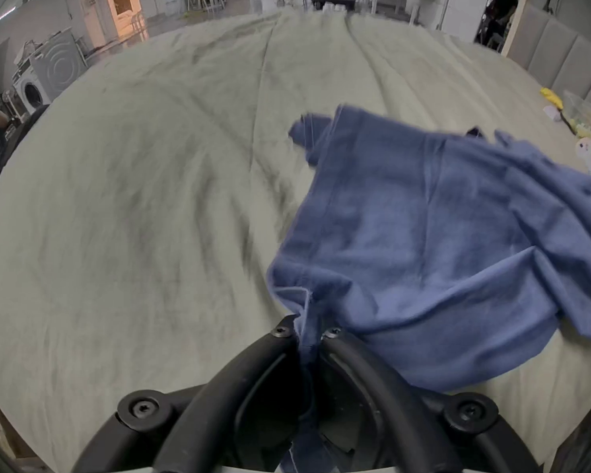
> Estimate how far from the lens the spot at pixel (x=327, y=148) is. Give it in centimeters. Return JSON.
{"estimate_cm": 16.8}
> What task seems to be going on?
The gripper seems to be handling a piece of fabric, perhaps to fold or spread it out.
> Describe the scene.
A black two-fingered gripper holds the edge of a crumpled blue cloth item lying on a wide surface covered in pale green fabric. Around the far edges are a white front-loading machine on the left, a grey padded panel on the right, and a few small items including something yellow.
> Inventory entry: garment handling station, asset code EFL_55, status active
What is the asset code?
EFL_55
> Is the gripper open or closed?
Closed on the fabric
> So how far away from us is the blue shirt @ (x=459, y=241) in this picture, in centimeters? Return JSON.
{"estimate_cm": 13.6}
> Is the spot at pixel (x=302, y=154) or the spot at pixel (x=173, y=279) the nearer one? Return JSON.
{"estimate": "spot at pixel (x=173, y=279)"}
